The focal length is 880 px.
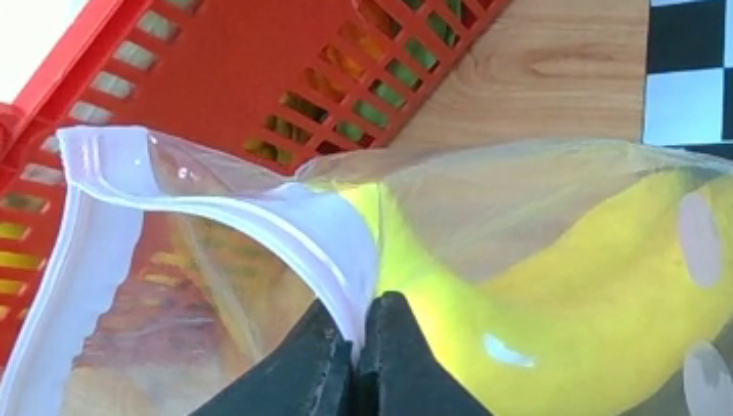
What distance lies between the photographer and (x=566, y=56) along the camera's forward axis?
1.575 ft

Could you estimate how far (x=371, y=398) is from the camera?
100 millimetres

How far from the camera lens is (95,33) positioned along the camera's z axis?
327 mm

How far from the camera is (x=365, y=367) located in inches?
4.16

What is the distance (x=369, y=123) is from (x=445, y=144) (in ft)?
0.153

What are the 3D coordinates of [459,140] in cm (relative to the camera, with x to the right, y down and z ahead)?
(5.4, -3.9, 50.3)

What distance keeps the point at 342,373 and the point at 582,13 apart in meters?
0.418

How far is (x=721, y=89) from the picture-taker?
0.389 metres

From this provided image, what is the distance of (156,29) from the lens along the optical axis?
36.0cm

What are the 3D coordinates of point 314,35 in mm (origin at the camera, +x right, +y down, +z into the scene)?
(-24, -82, 418)

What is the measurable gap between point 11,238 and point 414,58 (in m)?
0.225

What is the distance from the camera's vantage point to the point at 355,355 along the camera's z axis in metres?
0.111

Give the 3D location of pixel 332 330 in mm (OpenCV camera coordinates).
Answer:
(-4, 17, 119)

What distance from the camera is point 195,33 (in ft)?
1.220

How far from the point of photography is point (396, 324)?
121mm
